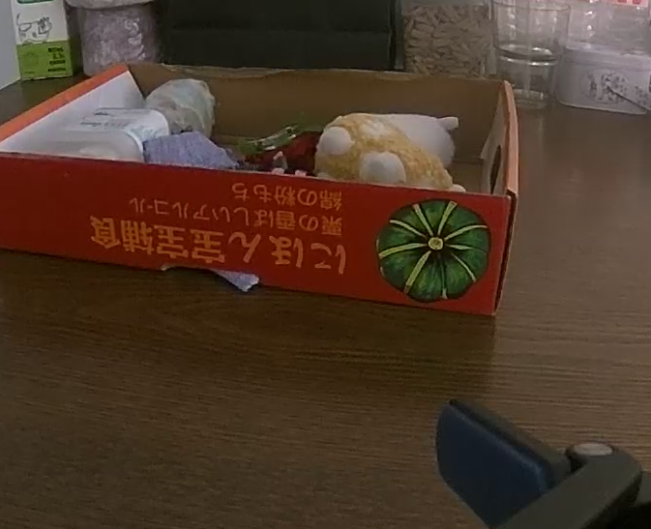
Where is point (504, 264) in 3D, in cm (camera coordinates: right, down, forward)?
(9.5, 0.1, 37.3)

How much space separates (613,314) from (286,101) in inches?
12.89

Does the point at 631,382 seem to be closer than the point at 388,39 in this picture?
Yes

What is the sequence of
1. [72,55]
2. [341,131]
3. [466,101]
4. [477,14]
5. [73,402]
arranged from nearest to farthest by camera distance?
[73,402], [341,131], [466,101], [477,14], [72,55]

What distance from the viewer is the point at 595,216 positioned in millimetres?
507

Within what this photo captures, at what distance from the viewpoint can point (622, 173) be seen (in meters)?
0.581

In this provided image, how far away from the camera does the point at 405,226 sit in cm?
37.2

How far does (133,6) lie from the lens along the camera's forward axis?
31.57 inches

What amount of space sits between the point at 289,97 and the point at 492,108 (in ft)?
0.554

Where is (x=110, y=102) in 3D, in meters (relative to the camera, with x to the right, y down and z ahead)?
(-0.178, -0.136, 0.573)

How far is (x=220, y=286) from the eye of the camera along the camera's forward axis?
0.414 m

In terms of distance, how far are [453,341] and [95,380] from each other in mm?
183

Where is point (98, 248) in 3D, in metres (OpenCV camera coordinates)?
(-0.139, -0.010, 0.427)

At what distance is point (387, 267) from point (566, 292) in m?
0.115

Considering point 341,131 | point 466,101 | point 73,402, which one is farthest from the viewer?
point 466,101

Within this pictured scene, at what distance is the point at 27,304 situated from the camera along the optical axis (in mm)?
395

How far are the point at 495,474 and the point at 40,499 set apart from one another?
220 millimetres

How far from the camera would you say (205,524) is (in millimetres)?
263

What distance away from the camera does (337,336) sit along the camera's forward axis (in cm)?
37.6

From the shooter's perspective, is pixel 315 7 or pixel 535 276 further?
pixel 315 7

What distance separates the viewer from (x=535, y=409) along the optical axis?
324mm

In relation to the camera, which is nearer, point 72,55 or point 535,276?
point 535,276

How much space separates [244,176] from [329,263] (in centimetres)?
6.6
